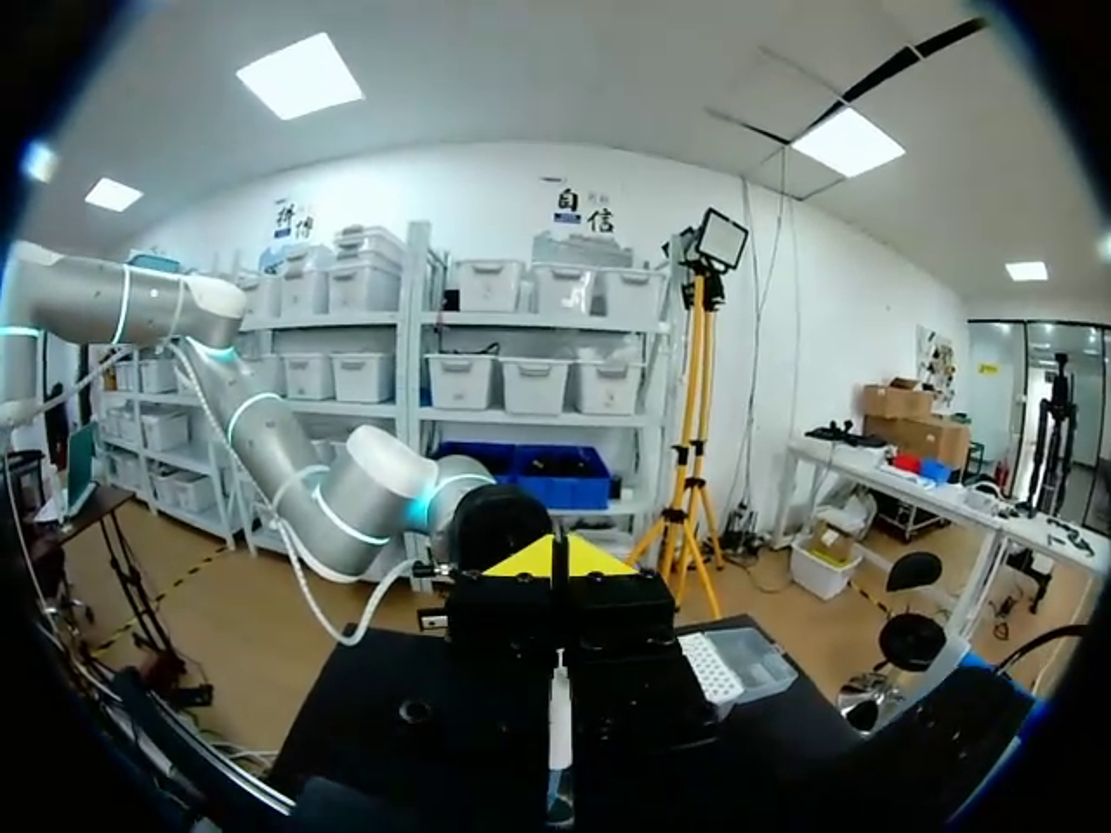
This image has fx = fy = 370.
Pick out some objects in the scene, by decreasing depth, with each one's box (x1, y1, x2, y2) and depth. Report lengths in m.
- yellow tripod: [627, 271, 724, 620]; 1.952 m
- blue plastic bin: [514, 446, 609, 510]; 1.556 m
- white storage bin: [601, 269, 665, 323]; 1.554 m
- white storage bin: [533, 264, 597, 316]; 1.541 m
- white storage bin: [576, 361, 644, 415]; 1.532 m
- white storage bin: [332, 354, 396, 403]; 1.506 m
- cardboard box: [807, 519, 854, 566]; 1.502 m
- white storage bin: [283, 354, 335, 401]; 1.492 m
- white storage bin: [500, 357, 573, 415]; 1.476 m
- white storage bin: [453, 260, 524, 312]; 1.470 m
- white storage bin: [427, 354, 495, 410]; 1.469 m
- white storage bin: [790, 541, 861, 600]; 1.466 m
- white storage bin: [326, 253, 401, 314]; 1.464 m
- white storage bin: [243, 354, 286, 396]; 1.449 m
- white storage bin: [281, 271, 328, 319]; 1.393 m
- white storage bin: [240, 278, 283, 325]; 1.350 m

